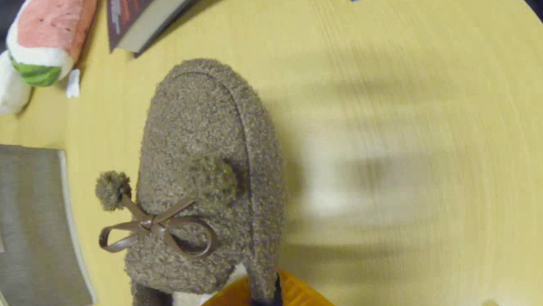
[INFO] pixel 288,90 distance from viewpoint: 23 cm
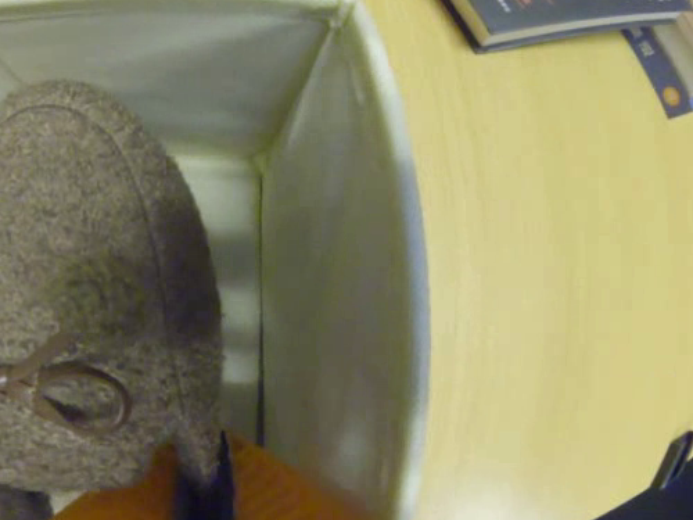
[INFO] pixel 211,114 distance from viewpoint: 15 cm
